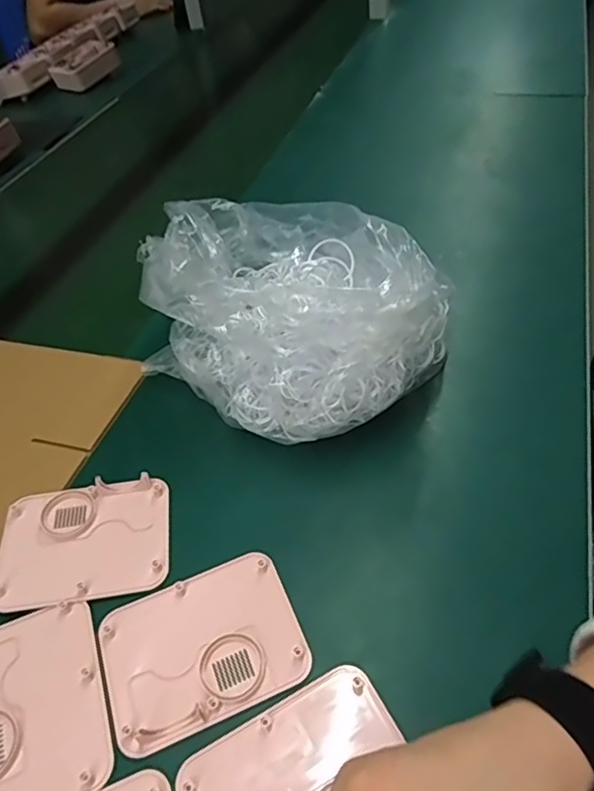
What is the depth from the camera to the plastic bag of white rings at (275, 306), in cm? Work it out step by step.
Edges: (139, 300), (448, 300)
Actual size across the view ≈ 27.5 cm
Size in the image = 448 - 139 = 309 px
Focal length ≈ 590 px
Distance = focal length * actual size / size in the image = 590 * 27.5 / 309 = 52.5 cm
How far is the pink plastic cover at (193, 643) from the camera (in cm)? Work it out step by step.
Edges: (108, 695), (295, 614)
Actual size across the view ≈ 13.5 cm
Size in the image = sqrt((295 - 108)^2 + (695 - 614)^2) = 204 px
Distance = focal length * actual size / size in the image = 590 * 13.5 / 204 = 39.0 cm
